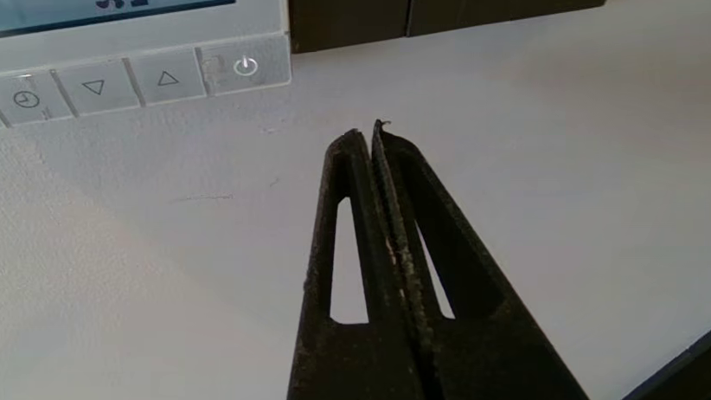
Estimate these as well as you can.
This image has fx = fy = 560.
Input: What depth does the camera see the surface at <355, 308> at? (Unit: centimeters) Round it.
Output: 29 cm
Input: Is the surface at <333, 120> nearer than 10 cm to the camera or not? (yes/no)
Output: no
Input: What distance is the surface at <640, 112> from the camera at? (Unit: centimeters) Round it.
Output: 22 cm
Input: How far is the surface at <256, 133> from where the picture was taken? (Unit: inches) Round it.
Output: 7 in
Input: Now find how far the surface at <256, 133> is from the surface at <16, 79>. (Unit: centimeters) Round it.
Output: 7 cm
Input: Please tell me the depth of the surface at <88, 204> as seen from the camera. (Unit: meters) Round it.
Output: 0.18 m
